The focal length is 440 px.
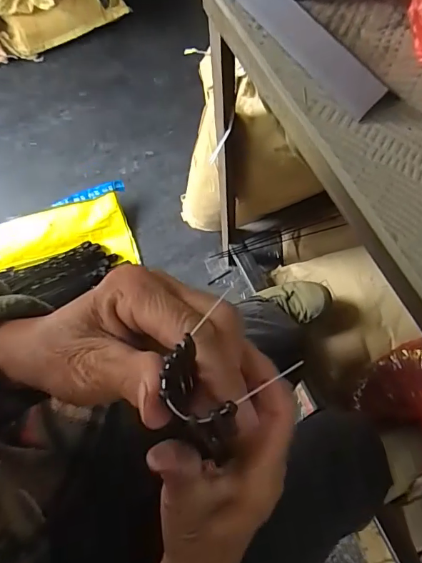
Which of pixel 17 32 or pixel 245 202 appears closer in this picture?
pixel 245 202

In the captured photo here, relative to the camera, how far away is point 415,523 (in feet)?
2.86

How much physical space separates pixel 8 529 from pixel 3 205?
4.175 feet

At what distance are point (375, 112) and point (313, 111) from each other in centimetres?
5.3

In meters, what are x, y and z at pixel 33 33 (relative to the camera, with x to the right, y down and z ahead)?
(-0.600, -0.859, 1.495)

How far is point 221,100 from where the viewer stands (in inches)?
23.83

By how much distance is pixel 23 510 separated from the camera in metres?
0.28

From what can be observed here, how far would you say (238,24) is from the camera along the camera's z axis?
398 millimetres

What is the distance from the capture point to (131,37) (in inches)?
59.52

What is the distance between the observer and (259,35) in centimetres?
38.9

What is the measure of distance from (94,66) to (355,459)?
150.6 cm

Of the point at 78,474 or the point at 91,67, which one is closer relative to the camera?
the point at 78,474

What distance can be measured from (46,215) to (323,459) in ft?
3.21

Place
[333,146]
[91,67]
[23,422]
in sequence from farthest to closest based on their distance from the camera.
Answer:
1. [91,67]
2. [23,422]
3. [333,146]

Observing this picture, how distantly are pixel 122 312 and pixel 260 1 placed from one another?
361mm

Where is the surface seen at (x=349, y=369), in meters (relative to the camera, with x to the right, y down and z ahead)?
(0.304, 0.181, 0.949)

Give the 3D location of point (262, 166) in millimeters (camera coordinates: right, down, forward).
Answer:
(93, -207, 748)

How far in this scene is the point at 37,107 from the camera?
149.1cm

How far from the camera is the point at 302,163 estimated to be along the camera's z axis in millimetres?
720

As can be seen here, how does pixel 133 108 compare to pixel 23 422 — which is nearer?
pixel 23 422

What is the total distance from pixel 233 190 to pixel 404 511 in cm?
73.7

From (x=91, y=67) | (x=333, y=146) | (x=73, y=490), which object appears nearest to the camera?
(x=333, y=146)

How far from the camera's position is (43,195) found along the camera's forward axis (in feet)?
4.46
